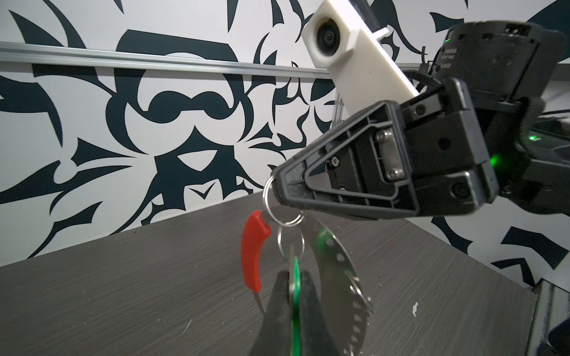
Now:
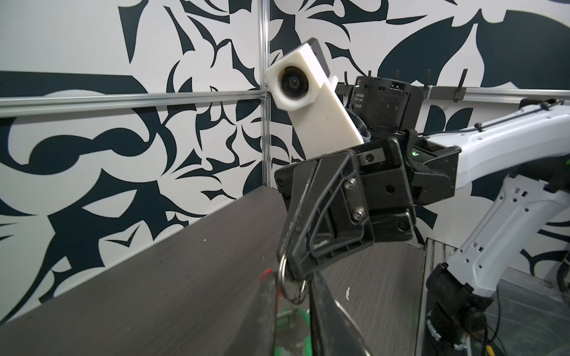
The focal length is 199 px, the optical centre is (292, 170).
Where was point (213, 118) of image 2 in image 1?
[289, 95]
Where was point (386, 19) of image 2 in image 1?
out of view
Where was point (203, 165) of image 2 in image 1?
[273, 140]
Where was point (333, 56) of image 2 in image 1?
[439, 28]
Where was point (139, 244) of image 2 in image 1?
[213, 198]
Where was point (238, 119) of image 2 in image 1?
[312, 99]
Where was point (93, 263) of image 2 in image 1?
[178, 205]
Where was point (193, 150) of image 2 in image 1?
[267, 124]
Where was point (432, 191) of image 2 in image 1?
moved
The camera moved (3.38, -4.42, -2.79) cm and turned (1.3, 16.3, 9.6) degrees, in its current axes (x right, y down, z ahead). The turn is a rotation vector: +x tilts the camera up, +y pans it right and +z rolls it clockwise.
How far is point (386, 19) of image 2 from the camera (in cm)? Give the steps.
In image 1: out of view, so can't triangulate
Depth ≈ 58.6 cm
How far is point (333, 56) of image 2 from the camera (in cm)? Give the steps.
In image 1: (439, 28)
Lens distortion: small, but non-square pixels can throw off triangulation
Depth ≈ 70.4 cm
